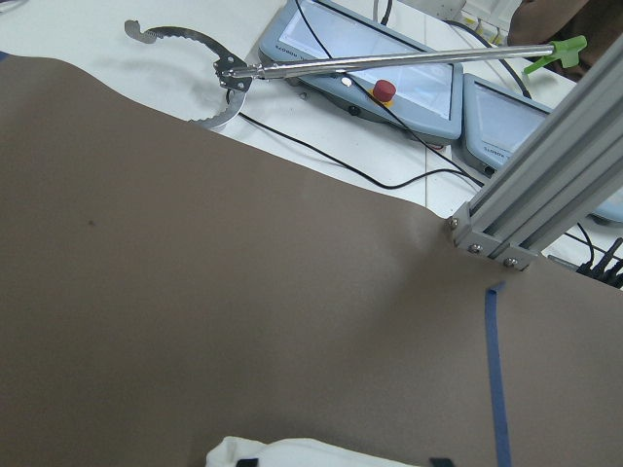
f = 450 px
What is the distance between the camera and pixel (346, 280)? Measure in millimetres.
The camera is 309 mm from pixel (346, 280).
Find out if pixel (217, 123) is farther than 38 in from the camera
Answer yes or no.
no
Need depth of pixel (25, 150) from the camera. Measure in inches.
Depth: 11.2 in.
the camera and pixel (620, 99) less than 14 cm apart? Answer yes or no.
no
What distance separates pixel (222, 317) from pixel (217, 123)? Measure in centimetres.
That's roughly 29.3 cm.
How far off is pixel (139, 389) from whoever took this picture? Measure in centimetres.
Around 22.4 cm.
